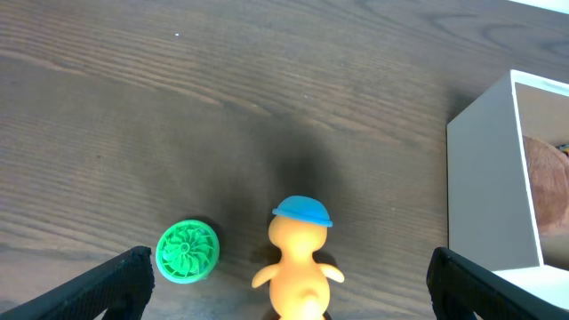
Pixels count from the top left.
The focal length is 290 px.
the spot at pixel (351, 218) distance to camera: 30 cm
the spot at pixel (471, 116) depth (from camera): 31 cm
the spot at pixel (107, 268) distance to camera: 8 cm
distance the spot at pixel (70, 284) to the spot at pixel (471, 116): 36 cm
spatial distance the spot at pixel (351, 218) to the spot at pixel (472, 155): 14 cm
depth at the spot at pixel (100, 214): 27 cm
